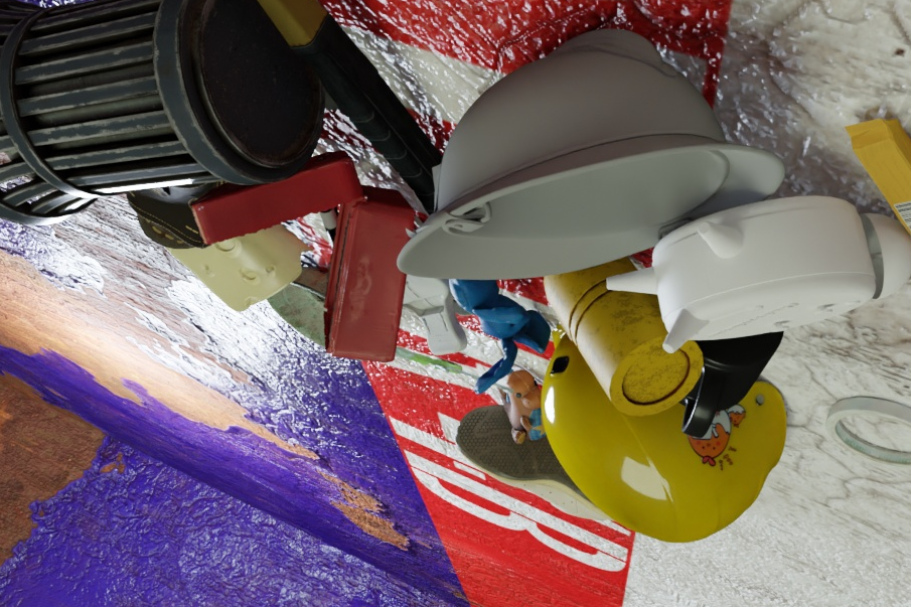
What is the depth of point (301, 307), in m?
1.047
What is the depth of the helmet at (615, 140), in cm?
55.8
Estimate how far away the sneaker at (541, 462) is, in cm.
111.4
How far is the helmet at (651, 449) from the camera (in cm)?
84.9
